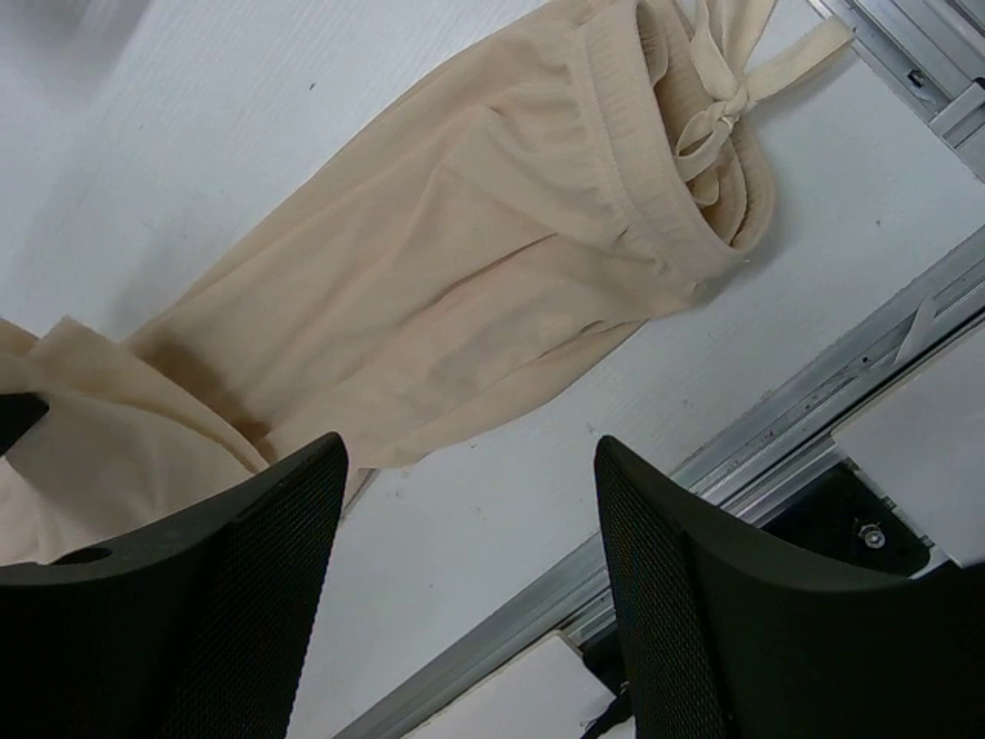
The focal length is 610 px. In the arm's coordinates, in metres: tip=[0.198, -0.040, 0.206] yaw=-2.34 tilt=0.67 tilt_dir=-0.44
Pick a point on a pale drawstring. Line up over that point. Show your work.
Pale drawstring: at (719, 53)
Going straight down, the gripper lands at: (570, 321)
Error right in the picture ≈ 0.066 m
Error up in the picture ≈ 0.132 m
Picture right, in the arm's axes = (cos(yaw), sin(yaw)) = (cos(-2.34), sin(-2.34)) = (-0.696, -0.718)
Picture up, in the arm's axes = (-sin(yaw), cos(yaw)) = (0.718, -0.696)
Move = error right × picture right + error up × picture up = 0.066 × (-0.696, -0.718) + 0.132 × (0.718, -0.696) = (0.049, -0.139) m
New position = tip + move = (0.198, -0.040) + (0.049, -0.139) = (0.247, -0.179) m
Distance to move = √(0.049² + (-0.139)²) = 0.147 m
Lined up already (within 0.02 m)? 0.147 ≥ 0.02, so no
